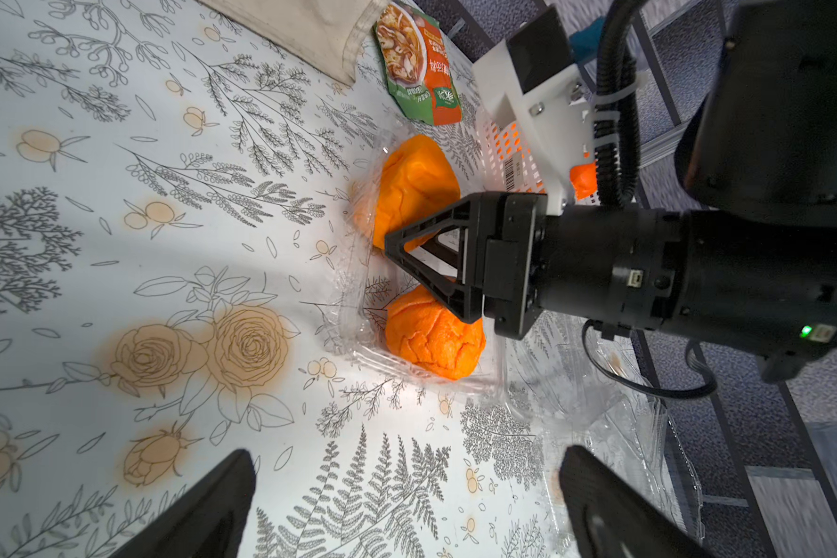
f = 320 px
**Question:** What distance lies between the orange located at <429, 338> and the tips of the gripper?
**Answer:** 10.1 centimeters

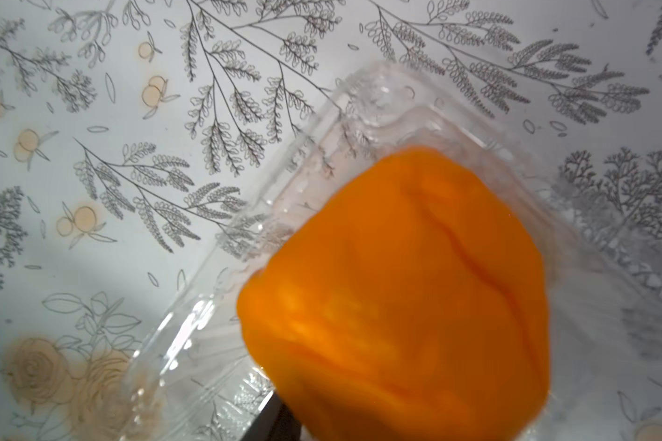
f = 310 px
**Question:** What distance lies between the container located at <635, 320> and the tips of the gripper?
**Answer:** 9.9 centimeters

